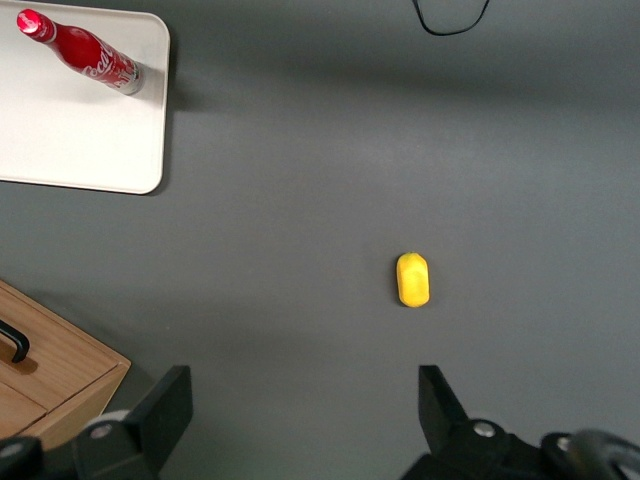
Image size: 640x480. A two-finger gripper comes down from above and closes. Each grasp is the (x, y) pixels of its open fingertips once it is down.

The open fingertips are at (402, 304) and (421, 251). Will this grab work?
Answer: Yes

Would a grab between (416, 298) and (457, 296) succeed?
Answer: No

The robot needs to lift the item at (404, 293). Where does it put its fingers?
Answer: [[390, 279], [430, 276]]

